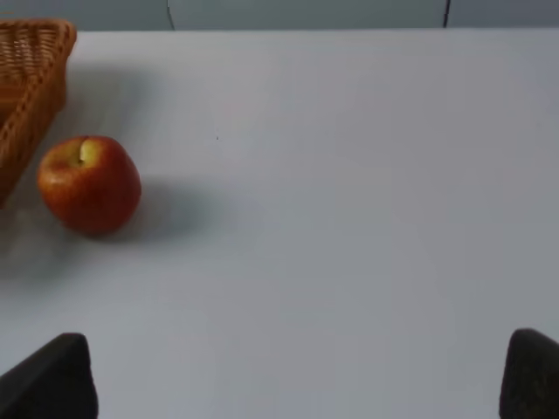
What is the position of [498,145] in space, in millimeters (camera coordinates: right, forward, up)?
(211, 507, 65)

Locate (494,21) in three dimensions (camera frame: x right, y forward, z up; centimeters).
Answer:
(28.3, 69.2, 25.0)

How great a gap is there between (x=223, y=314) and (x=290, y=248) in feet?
0.265

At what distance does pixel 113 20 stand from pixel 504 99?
54.3 cm

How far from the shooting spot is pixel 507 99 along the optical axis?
547 millimetres

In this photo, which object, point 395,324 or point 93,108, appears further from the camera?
point 93,108

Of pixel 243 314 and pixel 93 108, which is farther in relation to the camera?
pixel 93 108

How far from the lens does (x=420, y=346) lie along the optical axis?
384mm

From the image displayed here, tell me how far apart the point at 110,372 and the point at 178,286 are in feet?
0.266

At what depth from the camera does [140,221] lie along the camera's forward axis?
1.554 ft

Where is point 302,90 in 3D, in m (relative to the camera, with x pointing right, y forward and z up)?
(0.027, 0.576, 0.134)

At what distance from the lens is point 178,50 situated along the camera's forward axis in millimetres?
637

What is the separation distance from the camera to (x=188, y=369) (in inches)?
15.09

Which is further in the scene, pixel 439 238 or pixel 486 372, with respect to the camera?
pixel 439 238

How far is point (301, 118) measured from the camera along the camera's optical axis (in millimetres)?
548

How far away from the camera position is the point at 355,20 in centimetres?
71.7

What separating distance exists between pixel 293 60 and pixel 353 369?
37.3 centimetres

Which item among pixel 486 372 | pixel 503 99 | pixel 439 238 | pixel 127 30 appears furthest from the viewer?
pixel 127 30

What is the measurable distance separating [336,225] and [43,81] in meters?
0.306

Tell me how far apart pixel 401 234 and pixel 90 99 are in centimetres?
37.1

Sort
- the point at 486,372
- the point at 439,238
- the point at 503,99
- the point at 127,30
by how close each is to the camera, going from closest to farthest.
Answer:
the point at 486,372
the point at 439,238
the point at 503,99
the point at 127,30

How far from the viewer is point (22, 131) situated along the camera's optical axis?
476 mm

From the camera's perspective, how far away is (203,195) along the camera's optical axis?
19.24 inches
